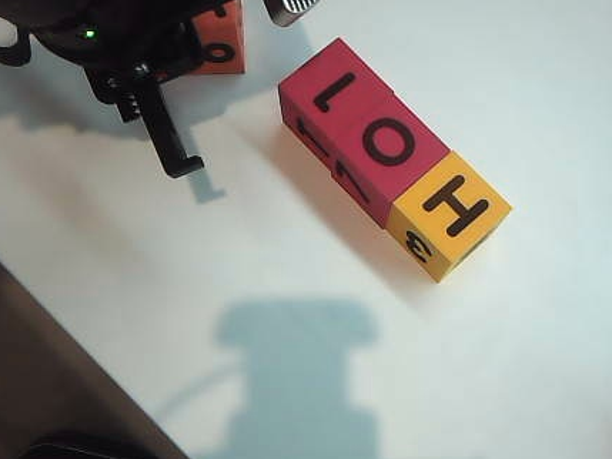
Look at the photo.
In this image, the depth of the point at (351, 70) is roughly 38 centimetres.
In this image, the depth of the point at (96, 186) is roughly 43 centimetres.
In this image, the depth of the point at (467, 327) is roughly 40 centimetres.
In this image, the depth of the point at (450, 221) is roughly 35 centimetres.
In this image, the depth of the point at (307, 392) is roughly 39 centimetres.
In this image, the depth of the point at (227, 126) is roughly 44 centimetres.
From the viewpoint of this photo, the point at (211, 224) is 42 centimetres away.
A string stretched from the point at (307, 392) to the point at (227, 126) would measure 18 centimetres.
